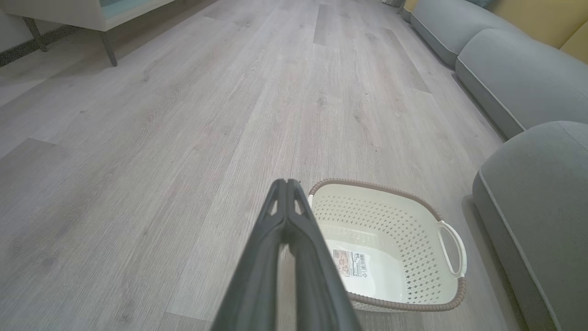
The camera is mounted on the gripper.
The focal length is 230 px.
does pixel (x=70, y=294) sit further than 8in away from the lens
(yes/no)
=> yes
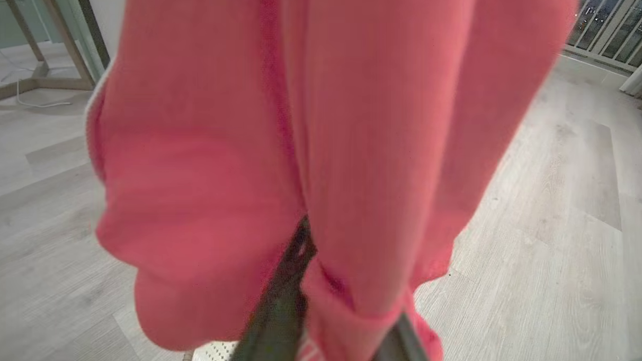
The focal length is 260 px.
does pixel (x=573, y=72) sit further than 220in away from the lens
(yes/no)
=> no
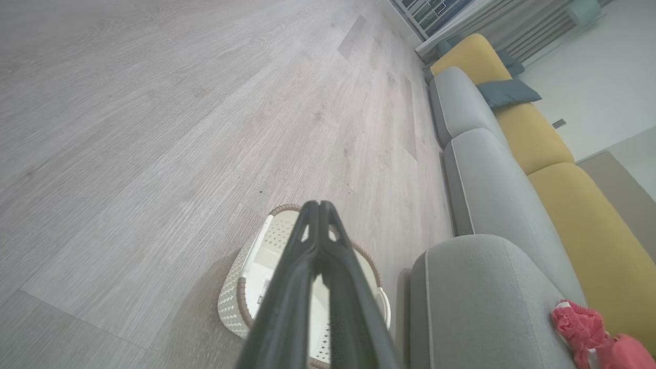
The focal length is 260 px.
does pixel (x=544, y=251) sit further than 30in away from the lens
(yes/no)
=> yes
